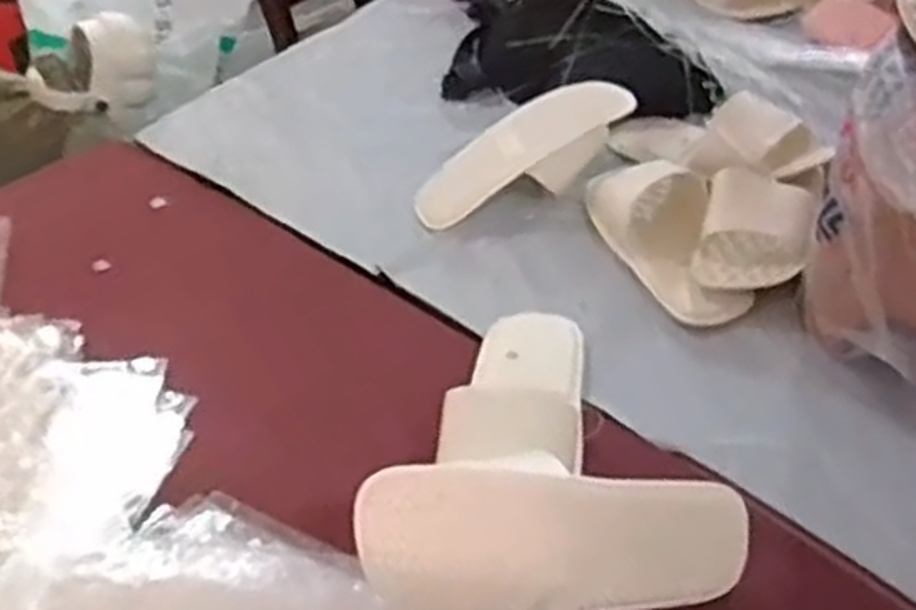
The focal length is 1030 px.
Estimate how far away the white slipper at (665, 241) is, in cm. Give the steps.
Edge pixels: (635, 163), (705, 329)
Actual size across the line of sight ~ 16.1 cm
Size in the image = sqrt((705 - 635)**2 + (329 - 163)**2) = 180 px
Depth = focal length * actual size / size in the image = 1030 * 16.1 / 180 = 92.1 cm
